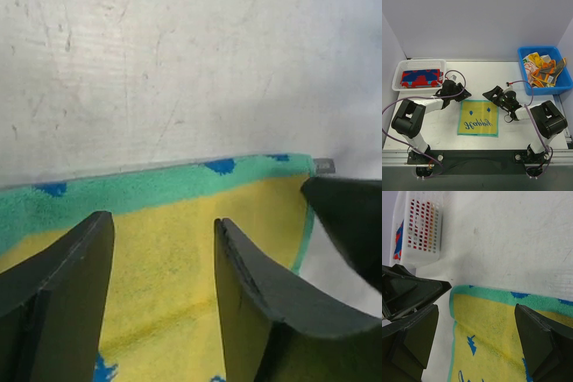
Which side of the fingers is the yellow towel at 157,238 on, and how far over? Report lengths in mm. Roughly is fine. left 5
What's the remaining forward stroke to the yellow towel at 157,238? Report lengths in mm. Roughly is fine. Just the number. 41
